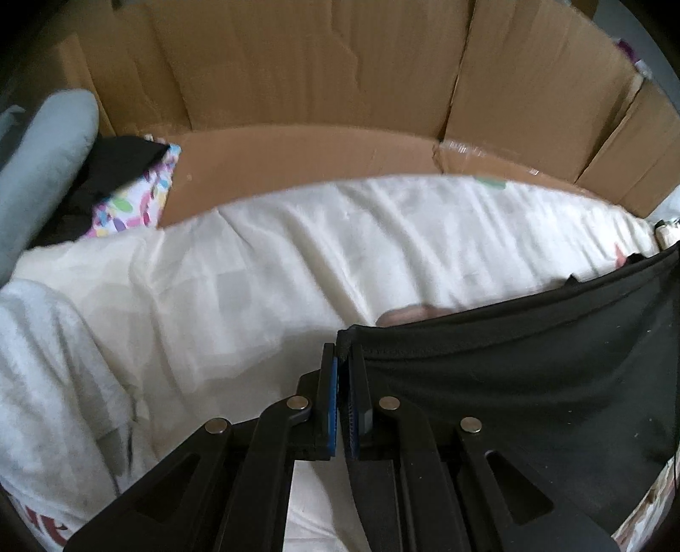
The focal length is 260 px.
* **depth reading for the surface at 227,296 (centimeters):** 14.4
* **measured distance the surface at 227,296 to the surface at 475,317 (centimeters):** 14.9
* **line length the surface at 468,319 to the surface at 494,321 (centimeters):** 2.0
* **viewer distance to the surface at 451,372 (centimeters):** 13.2
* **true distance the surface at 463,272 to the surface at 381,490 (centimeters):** 13.6
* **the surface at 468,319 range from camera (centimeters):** 14.3
